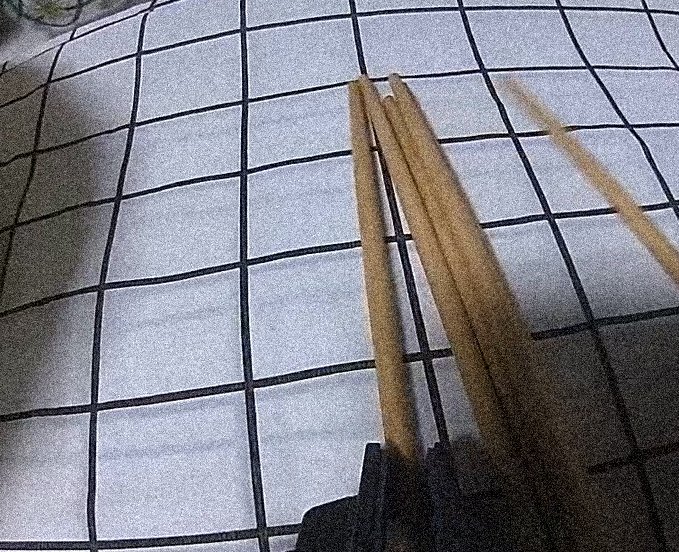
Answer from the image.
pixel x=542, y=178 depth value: 7 inches
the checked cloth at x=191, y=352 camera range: 6 inches
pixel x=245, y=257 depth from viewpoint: 6 inches
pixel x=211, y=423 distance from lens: 5 inches
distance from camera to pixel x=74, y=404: 6 inches
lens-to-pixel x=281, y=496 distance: 5 inches
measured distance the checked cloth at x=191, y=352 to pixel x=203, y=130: 4 inches
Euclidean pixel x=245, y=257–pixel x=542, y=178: 4 inches
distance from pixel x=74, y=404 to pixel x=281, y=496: 3 inches
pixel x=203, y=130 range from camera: 8 inches
